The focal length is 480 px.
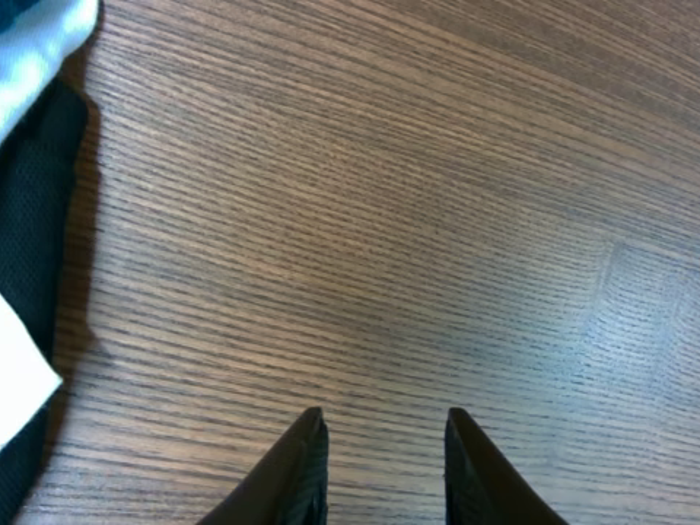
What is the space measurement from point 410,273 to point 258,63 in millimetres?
71

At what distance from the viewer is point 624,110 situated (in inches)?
6.08

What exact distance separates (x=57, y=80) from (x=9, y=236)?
36 mm

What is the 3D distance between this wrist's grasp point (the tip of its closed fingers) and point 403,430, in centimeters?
5.2

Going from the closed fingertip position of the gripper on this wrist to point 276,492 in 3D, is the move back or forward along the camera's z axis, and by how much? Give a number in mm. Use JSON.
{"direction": "back", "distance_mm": 32}

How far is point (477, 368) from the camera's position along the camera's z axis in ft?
0.483

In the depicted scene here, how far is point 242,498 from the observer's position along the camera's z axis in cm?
6.2

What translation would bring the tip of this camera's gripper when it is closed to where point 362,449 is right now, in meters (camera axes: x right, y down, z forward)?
(-0.003, 0.022, 0.045)

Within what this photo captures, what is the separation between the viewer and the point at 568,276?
0.153 meters

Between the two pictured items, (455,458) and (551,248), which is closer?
(455,458)

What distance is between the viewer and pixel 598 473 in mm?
161

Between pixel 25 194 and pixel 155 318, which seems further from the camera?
pixel 155 318

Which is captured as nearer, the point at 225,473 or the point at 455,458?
the point at 455,458

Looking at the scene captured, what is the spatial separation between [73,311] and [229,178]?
0.050 metres

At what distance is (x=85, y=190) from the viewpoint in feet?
0.393

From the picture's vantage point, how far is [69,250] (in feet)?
0.393

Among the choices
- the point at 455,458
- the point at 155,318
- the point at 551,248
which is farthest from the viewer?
the point at 551,248

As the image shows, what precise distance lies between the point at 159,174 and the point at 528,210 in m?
0.108

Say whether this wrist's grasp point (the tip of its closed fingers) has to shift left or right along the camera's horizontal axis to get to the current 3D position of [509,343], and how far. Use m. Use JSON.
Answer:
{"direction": "right", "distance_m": 0.044}

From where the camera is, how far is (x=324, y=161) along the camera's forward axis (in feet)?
0.434

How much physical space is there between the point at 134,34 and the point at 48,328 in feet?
0.238

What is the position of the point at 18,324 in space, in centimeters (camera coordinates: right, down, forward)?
(-6.8, 1.3, 10.3)

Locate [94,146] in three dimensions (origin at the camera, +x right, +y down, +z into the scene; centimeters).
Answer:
(-6.2, -2.8, 12.0)

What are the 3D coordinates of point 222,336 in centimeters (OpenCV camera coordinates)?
(-3.4, 2.0, 12.9)

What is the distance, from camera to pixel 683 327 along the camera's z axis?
166mm

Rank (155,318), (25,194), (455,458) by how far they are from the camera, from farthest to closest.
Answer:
(155,318) → (25,194) → (455,458)

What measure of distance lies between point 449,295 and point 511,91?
67mm
